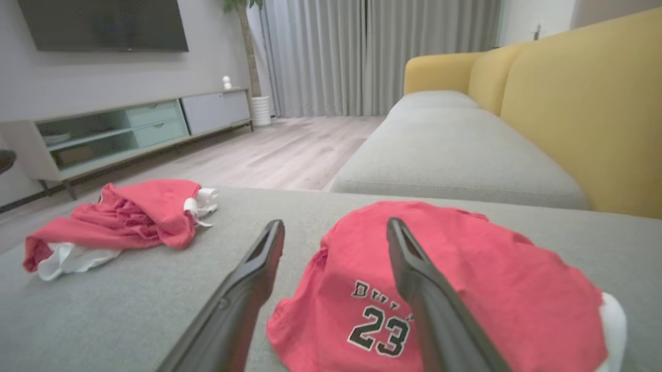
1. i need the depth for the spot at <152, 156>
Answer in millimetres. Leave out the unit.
2373
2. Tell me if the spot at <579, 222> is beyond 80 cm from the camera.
No
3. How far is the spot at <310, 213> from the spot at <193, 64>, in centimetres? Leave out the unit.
301.6
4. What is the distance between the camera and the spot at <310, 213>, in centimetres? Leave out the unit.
38.5
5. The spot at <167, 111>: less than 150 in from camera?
Yes
